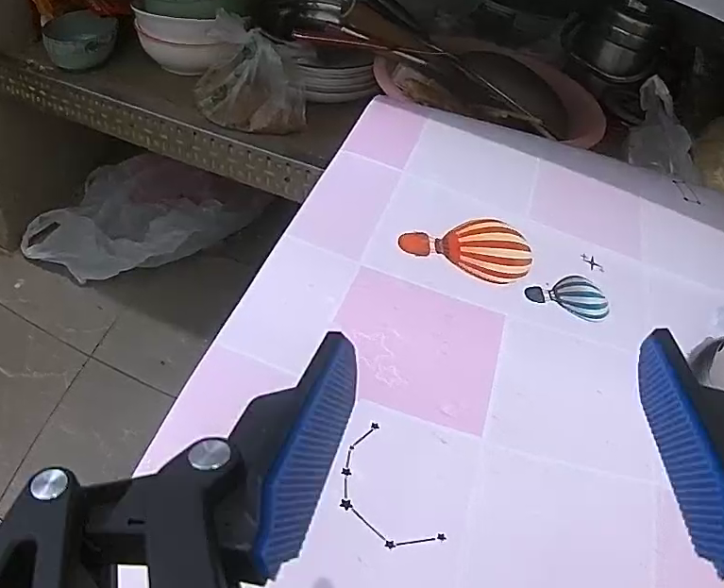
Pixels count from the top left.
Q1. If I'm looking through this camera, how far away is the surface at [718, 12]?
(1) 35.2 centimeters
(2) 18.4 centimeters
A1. 1

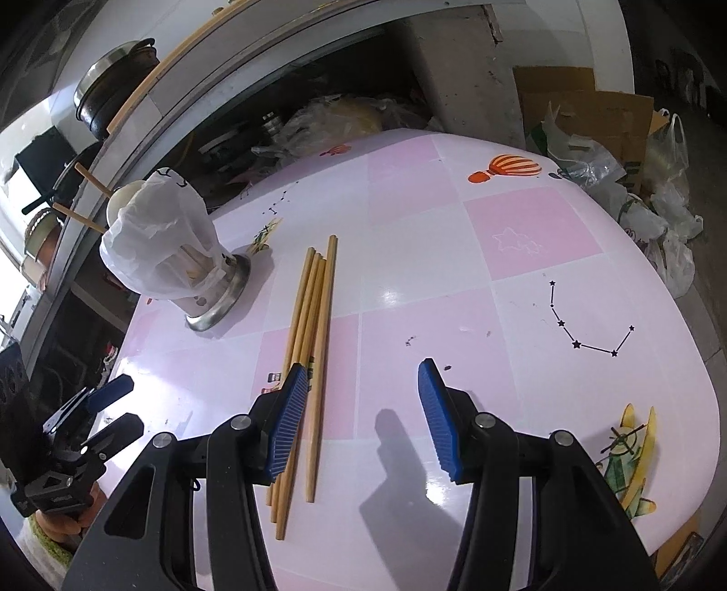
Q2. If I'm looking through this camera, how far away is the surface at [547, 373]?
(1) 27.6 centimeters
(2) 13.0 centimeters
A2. 2

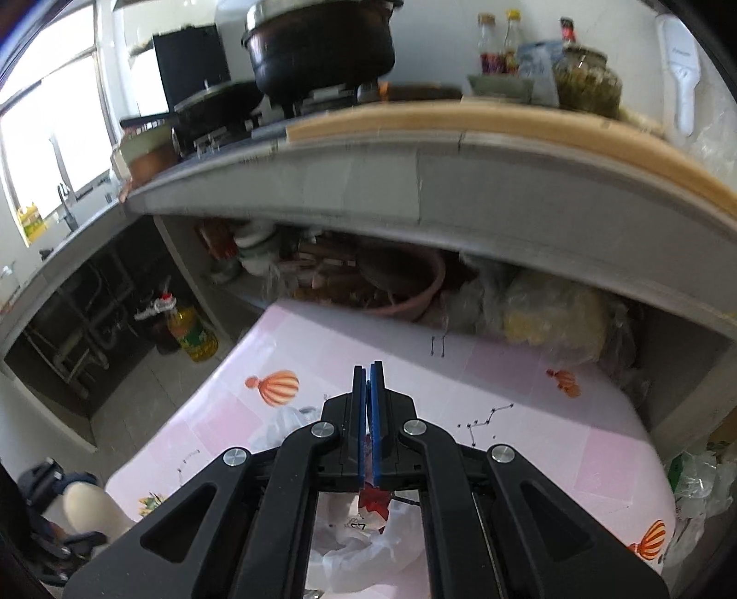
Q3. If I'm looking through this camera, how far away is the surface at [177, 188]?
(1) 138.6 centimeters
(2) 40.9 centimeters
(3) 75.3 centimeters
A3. 2

